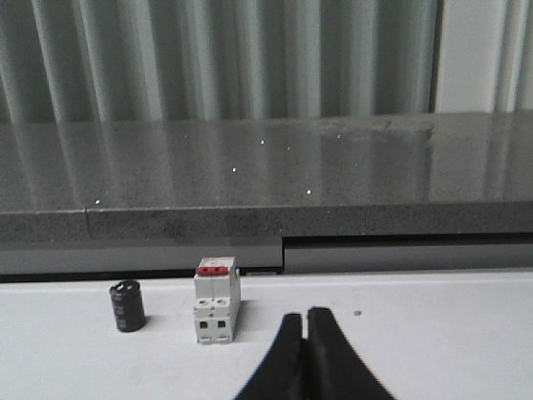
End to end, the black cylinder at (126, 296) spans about 0.05 metres.
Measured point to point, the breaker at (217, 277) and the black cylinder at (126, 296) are 0.10 metres apart.
